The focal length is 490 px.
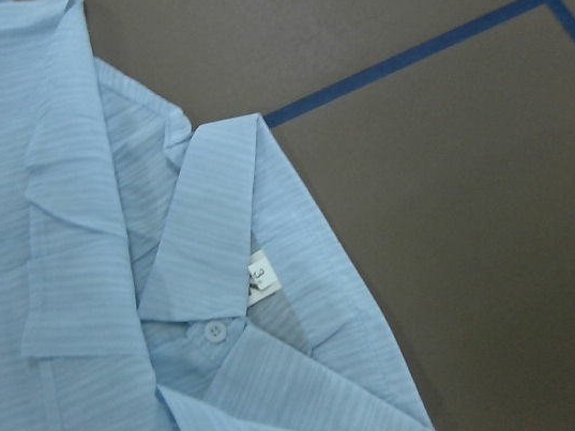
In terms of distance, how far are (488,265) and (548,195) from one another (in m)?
0.055

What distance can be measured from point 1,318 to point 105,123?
12.9 cm

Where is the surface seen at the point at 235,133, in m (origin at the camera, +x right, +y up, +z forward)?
(-0.032, 0.050, 0.296)

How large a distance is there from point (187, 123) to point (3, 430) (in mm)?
200

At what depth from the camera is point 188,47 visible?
1.044ft

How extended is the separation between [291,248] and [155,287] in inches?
3.17

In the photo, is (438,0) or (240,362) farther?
(438,0)

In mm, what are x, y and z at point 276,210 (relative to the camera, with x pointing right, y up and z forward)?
(-6, 3, 289)

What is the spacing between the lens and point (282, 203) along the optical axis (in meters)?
0.289

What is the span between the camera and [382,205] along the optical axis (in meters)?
0.287

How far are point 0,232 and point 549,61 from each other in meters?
0.348

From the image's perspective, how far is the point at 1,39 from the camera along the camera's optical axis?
0.329 metres

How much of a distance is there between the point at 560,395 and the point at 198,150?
0.236 meters

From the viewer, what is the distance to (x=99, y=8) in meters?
0.330

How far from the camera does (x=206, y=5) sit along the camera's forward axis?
1.068ft

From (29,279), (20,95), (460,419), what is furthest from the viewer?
(20,95)

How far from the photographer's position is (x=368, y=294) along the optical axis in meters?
0.275

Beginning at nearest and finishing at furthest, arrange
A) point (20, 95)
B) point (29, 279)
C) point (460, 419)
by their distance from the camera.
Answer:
point (460, 419)
point (29, 279)
point (20, 95)

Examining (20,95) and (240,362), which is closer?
(240,362)

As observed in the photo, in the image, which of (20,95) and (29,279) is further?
(20,95)

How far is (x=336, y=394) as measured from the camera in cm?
26.0

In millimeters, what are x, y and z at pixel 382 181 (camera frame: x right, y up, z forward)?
(56, 20, 290)

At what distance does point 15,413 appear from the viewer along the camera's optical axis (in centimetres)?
27.1
